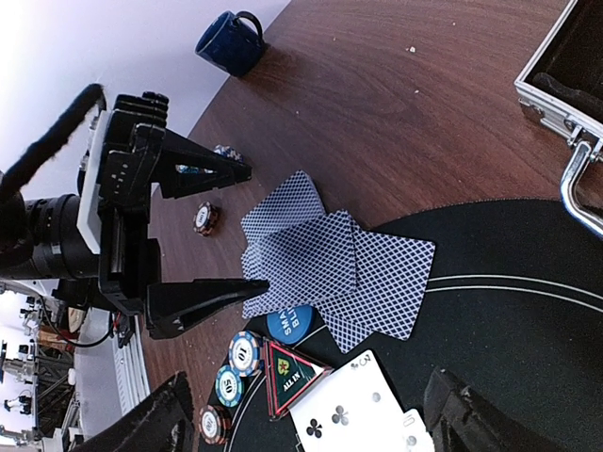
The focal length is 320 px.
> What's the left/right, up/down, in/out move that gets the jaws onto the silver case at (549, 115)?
Travel 5.5 in right, 3.5 in up and 3.6 in forward.
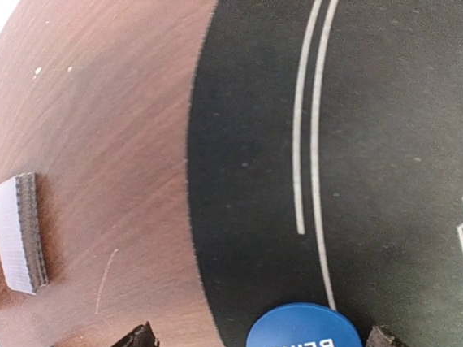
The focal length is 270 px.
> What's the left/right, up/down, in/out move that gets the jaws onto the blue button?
Travel 0.7 in right, 0.2 in down and 0.1 in forward.
